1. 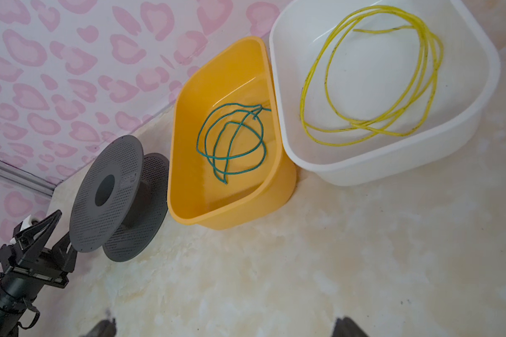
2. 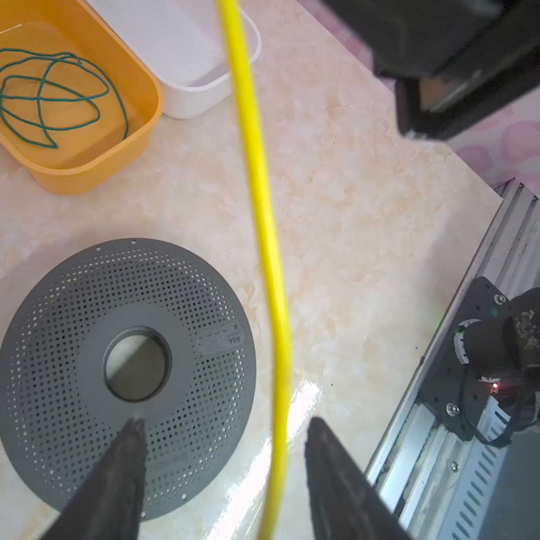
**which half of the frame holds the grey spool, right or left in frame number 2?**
Left

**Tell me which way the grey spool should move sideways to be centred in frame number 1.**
Right

